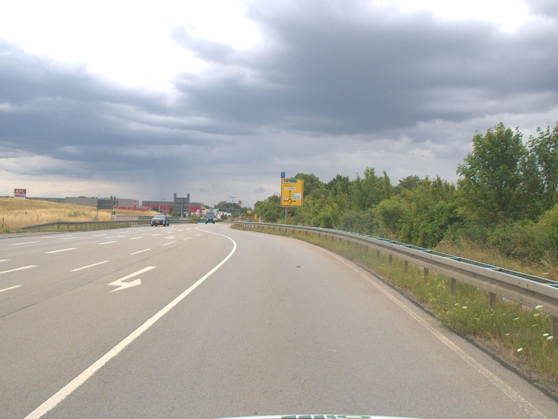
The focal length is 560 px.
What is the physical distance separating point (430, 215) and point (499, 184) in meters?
4.39

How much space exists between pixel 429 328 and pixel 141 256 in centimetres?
1393

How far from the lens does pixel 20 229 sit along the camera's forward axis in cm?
4313

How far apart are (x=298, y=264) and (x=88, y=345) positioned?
10.7 metres

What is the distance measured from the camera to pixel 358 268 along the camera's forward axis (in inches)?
617

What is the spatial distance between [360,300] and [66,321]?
4786 mm

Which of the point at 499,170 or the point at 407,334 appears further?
the point at 499,170

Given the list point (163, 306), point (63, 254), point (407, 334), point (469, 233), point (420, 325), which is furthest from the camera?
point (469, 233)

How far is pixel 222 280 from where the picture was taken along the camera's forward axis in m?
12.8

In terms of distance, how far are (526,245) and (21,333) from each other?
15192 mm

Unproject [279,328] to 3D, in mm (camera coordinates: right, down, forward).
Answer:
(5, 1533, 7620)

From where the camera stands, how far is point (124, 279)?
42.5 feet

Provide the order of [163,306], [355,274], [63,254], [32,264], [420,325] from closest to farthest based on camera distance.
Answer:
1. [420,325]
2. [163,306]
3. [355,274]
4. [32,264]
5. [63,254]

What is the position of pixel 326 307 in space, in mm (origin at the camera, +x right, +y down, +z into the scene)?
(783, 1519, 9187)

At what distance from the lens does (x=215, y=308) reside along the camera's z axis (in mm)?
9213

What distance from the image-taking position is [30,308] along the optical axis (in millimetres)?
9072

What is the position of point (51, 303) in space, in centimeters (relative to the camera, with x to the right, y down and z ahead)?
(-382, 150, 961)

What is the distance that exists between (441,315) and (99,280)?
319 inches

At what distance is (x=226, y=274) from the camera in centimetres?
1410

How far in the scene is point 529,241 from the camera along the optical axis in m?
17.1

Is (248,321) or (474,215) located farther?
(474,215)

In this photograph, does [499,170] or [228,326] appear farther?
[499,170]

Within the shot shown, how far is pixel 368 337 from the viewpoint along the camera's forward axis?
6.91m
